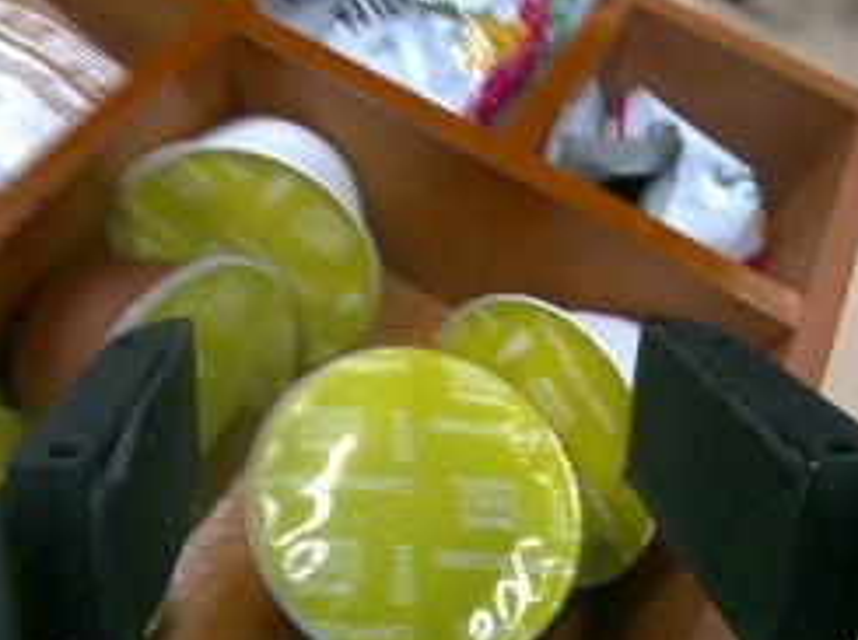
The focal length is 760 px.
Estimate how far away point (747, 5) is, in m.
0.255
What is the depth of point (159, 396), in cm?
8.1
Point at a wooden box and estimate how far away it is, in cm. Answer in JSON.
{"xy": [488, 225], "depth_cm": 15.1}
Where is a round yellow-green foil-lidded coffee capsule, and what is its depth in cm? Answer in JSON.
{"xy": [411, 505], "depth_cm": 11.3}
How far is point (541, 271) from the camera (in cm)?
15.3
